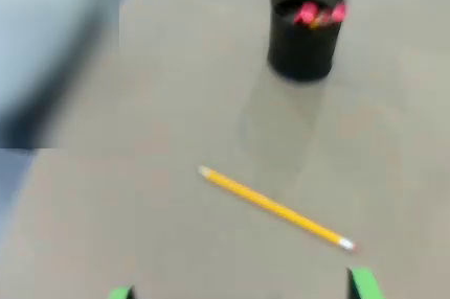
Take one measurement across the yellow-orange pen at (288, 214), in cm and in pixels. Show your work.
Actual size ≈ 18.2 cm
Edges: (199, 169), (355, 248)
Apparent size = √((355 - 199)² + (248 - 169)²) = 175 px
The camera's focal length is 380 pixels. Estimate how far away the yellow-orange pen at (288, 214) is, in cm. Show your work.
Depth = focal length · actual size / apparent size = 380 · 18.2 / 175 = 39.5 cm
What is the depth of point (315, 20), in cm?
34.4
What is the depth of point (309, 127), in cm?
42.2
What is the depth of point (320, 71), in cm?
43.0
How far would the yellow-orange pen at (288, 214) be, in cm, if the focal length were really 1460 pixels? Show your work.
Depth = focal length · actual size / apparent size = 1460 · 18.2 / 175 = 151.8 cm
